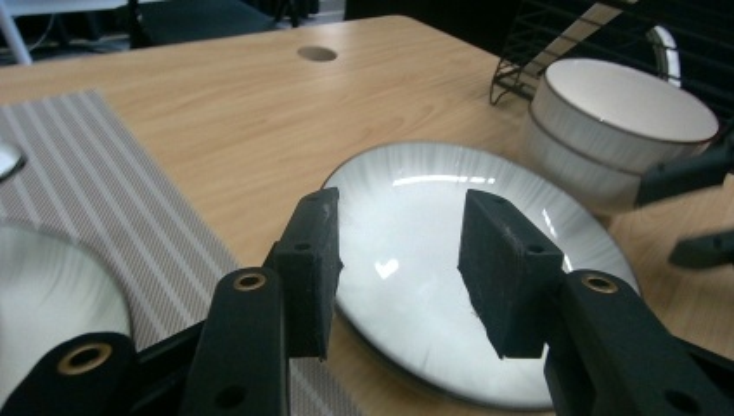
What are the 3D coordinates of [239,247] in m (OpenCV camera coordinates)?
(-0.078, 0.023, 0.229)

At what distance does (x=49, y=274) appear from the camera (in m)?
0.18

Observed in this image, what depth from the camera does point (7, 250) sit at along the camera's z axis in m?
0.18

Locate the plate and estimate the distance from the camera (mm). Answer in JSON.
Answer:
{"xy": [407, 253], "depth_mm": 230}

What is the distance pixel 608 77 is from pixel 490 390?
0.24m

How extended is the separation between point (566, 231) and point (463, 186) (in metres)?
0.07

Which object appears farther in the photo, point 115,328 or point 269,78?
point 269,78

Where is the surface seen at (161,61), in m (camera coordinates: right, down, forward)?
(-0.216, -0.155, 0.393)

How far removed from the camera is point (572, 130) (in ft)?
0.79

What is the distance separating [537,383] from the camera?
0.17 meters

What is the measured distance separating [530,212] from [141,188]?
0.872 feet

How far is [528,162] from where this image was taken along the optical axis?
0.28m

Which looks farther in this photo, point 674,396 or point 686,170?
point 686,170

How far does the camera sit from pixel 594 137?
0.23 meters

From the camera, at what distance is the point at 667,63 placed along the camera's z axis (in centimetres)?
33.9

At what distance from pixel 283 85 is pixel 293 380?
304 mm

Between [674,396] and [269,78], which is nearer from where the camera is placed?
[674,396]

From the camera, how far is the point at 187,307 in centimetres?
19.4
